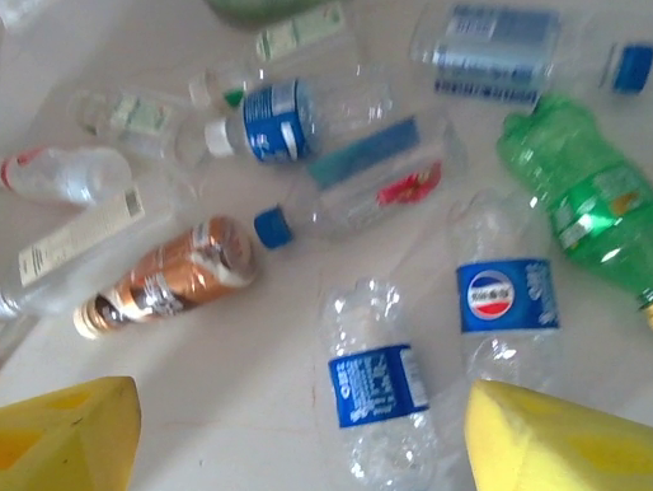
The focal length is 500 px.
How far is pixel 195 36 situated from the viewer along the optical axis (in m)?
0.522

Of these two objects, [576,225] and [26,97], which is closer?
[576,225]

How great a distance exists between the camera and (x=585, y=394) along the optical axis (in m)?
0.320

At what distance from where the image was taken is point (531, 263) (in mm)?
299

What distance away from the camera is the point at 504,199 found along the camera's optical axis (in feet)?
1.061

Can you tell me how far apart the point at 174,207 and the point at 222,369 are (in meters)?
0.134

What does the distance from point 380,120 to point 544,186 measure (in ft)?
0.403

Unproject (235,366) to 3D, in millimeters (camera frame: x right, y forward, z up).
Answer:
(-71, 389, -94)

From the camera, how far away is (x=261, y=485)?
1.164ft

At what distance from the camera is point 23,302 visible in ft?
1.333

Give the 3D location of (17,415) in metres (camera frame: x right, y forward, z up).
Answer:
(-0.047, 0.073, -0.026)

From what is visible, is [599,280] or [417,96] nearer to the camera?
[599,280]

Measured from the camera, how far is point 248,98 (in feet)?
1.293

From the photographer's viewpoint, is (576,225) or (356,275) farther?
(356,275)

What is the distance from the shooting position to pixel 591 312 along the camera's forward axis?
13.14 inches

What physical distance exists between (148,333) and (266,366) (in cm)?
11.3

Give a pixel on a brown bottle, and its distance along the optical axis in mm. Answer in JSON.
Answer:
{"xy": [165, 279], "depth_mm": 365}

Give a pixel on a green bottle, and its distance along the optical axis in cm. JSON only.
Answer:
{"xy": [585, 205], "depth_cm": 30.0}

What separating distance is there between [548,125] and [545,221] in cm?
6.9
